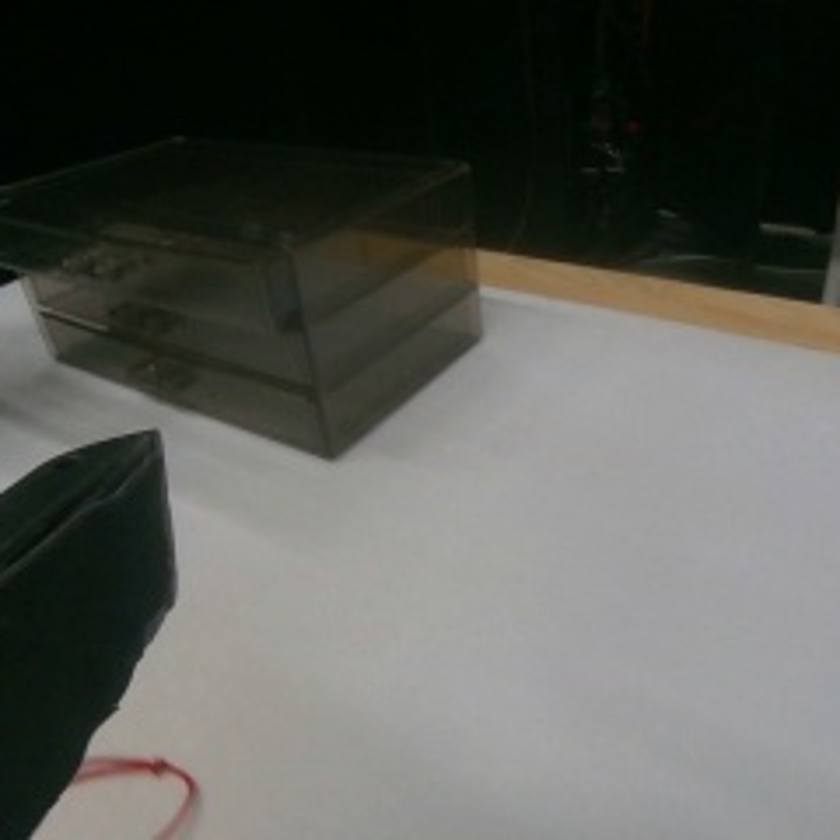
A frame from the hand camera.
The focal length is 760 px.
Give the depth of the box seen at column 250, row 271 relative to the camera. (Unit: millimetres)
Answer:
Around 311 mm
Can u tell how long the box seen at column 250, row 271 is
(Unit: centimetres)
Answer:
Around 25.1 cm
